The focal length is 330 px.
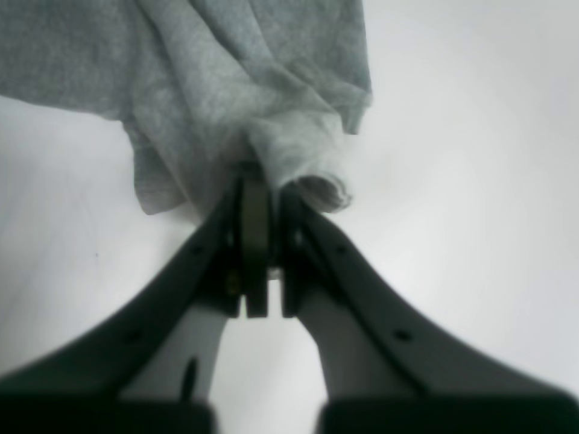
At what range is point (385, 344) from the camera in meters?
0.057

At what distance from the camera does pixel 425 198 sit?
297 millimetres

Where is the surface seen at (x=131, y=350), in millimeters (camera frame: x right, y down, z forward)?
(-26, 22, 53)

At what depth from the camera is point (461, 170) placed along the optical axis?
0.991 ft

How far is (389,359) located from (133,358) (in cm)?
4.1

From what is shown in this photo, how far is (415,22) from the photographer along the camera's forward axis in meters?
0.289

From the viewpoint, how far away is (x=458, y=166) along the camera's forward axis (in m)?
0.301

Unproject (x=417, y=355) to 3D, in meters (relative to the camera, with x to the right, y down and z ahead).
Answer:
(0.021, 0.023, 0.055)

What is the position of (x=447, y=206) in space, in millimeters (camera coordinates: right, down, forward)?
(139, -9, 301)

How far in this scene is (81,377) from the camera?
4.7 centimetres

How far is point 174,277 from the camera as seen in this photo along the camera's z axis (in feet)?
0.239

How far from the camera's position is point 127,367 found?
0.050m

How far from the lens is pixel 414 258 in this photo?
29.6cm
